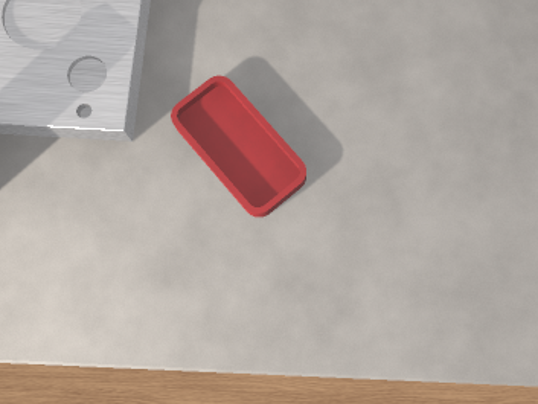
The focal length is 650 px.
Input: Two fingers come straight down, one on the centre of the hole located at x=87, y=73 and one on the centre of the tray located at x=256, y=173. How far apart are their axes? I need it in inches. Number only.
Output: 4.4
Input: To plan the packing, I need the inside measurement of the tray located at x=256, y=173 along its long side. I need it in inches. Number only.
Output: 3.5
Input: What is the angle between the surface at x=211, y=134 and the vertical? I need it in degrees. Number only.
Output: 90
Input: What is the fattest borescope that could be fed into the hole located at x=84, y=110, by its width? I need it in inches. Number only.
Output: 0.4
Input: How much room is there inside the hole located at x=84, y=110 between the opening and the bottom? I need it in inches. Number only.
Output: 0.3
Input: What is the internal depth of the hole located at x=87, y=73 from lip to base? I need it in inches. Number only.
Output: 0.2
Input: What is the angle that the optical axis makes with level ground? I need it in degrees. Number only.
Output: 76
